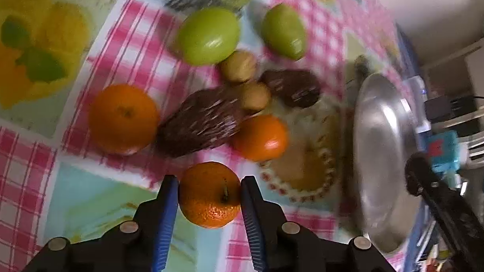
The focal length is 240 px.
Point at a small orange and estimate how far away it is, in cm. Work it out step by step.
Position in the image: (124, 116)
Endpoints: (119, 154), (128, 84)
Apparent span = sqrt((128 - 119)^2 + (154 - 84)^2) = 71 px
Actual span ≈ 3.7 cm
Distance from the camera = focal length * actual span / apparent span = 240 * 3.7 / 71 = 12.5 cm
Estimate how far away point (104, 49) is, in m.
0.151
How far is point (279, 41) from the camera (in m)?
0.196
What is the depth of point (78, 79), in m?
0.140
